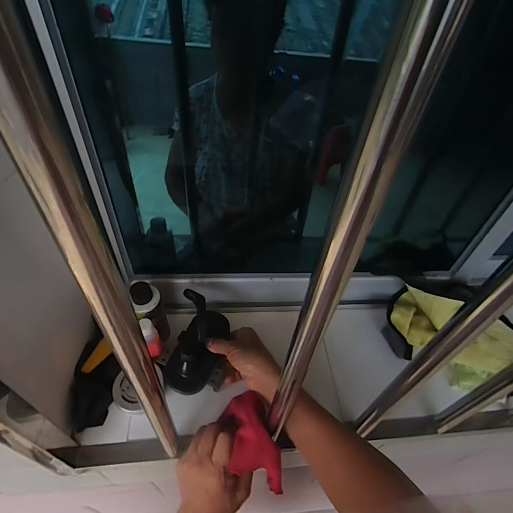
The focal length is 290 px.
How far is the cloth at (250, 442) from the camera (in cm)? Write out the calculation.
Opposite edges: (253, 391), (275, 494)
Actual span ≈ 12.9 cm
Span in pixels = sqrt((275 - 253)^2 + (494 - 391)^2) = 105 px
Distance = focal length * actual span / span in pixels = 290 * 12.9 / 105 = 35.6 cm
